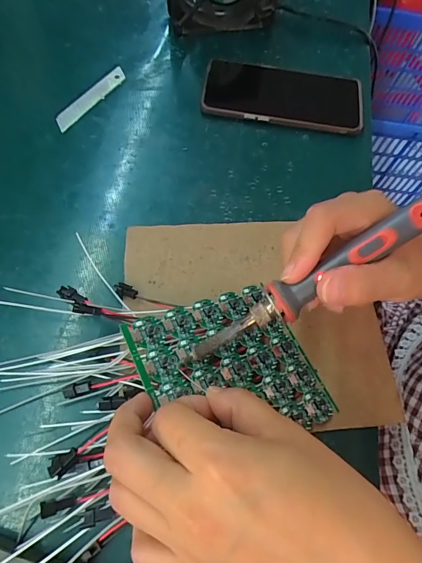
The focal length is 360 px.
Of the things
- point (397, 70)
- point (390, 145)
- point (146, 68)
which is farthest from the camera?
point (397, 70)

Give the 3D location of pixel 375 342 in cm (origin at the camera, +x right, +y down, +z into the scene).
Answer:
(12.5, 4.6, 27.1)

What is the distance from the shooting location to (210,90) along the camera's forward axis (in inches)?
19.23

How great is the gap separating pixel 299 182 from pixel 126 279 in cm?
18.6

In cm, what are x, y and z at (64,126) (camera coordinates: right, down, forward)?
(-14.2, -15.0, 34.7)

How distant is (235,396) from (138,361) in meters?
0.06

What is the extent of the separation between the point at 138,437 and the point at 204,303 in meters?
0.11

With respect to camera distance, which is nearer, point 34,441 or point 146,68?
point 34,441

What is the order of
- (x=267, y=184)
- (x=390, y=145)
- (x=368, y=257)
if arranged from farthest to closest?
1. (x=390, y=145)
2. (x=267, y=184)
3. (x=368, y=257)

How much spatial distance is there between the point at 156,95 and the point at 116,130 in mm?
62

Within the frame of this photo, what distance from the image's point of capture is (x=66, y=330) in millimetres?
268

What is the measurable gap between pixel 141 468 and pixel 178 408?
3.0 cm

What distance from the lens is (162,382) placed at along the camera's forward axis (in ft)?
0.71

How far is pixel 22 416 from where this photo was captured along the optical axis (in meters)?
0.24

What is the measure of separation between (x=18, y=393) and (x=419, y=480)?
0.971ft

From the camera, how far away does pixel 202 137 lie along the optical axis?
35.4 cm

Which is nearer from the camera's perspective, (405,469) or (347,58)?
(405,469)

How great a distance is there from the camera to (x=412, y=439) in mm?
279

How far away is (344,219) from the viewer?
0.20 metres

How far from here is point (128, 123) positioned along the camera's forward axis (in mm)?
357

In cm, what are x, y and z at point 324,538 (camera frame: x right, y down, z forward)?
(4.3, 9.7, 13.5)

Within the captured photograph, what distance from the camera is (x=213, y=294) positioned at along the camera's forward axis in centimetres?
28.4

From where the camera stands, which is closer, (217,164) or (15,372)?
(15,372)
